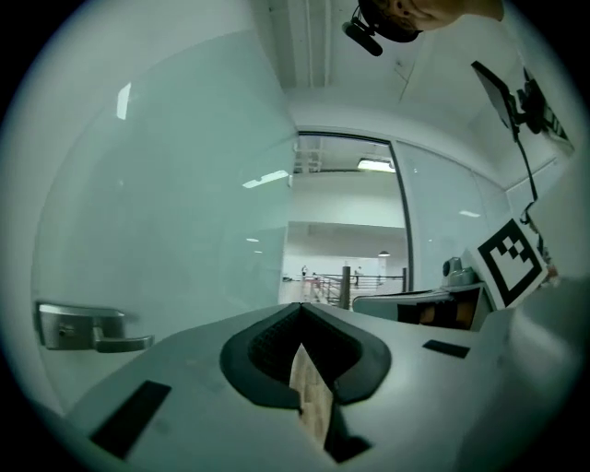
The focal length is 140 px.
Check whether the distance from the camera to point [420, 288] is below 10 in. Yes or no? no
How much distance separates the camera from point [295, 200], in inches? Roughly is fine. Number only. 109
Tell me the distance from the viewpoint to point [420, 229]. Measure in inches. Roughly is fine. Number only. 33
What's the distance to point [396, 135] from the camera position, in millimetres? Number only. 1114
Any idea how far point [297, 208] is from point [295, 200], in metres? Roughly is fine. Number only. 0.18
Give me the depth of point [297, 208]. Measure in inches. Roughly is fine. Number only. 108
